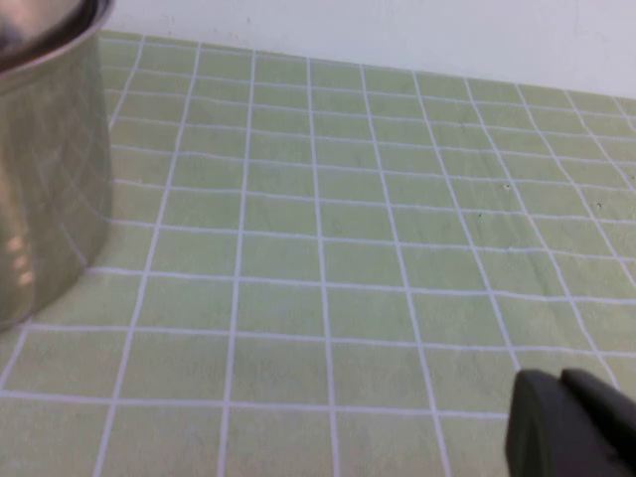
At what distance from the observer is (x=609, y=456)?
8.5 cm

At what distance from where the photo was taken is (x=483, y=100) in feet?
1.765

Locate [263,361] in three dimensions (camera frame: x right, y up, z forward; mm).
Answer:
(-26, -55, 299)

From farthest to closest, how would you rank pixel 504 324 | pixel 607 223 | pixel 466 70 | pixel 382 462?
pixel 466 70 > pixel 607 223 > pixel 504 324 > pixel 382 462

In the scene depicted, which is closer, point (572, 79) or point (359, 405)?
point (359, 405)

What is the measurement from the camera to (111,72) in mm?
472

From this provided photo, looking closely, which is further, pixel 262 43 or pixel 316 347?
pixel 262 43

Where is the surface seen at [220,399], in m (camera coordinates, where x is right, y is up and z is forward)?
(-0.044, -0.069, 0.280)

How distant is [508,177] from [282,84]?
0.646 feet

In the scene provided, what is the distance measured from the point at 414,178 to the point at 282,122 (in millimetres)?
110

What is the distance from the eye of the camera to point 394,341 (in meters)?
0.322

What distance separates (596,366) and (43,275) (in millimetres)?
290

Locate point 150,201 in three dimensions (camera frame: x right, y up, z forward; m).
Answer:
(-0.102, 0.031, 0.371)

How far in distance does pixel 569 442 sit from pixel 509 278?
0.296m

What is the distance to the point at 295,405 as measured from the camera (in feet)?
0.932

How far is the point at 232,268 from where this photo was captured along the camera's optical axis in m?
0.341

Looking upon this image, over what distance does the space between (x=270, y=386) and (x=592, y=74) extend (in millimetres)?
459

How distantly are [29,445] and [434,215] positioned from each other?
0.274m

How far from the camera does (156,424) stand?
0.873 ft

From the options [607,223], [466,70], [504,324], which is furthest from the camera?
[466,70]

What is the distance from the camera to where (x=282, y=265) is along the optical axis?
13.76 inches

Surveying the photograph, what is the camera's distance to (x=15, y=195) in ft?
0.820

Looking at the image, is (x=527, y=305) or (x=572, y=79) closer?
(x=527, y=305)
